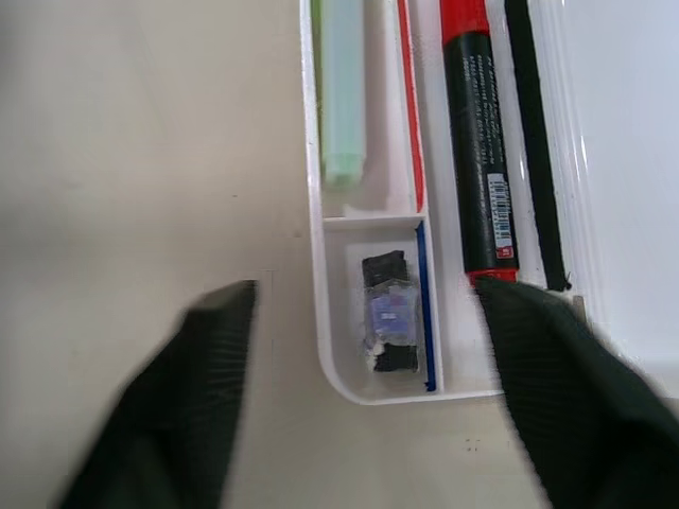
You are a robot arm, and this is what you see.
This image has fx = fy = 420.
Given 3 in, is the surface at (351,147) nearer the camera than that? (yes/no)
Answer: No
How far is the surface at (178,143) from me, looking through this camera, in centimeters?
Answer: 16.5 cm
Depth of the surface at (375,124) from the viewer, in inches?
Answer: 6.4 in
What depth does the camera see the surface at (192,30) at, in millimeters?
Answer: 170 mm
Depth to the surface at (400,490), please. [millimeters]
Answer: 135 mm
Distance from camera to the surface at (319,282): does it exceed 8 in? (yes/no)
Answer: No
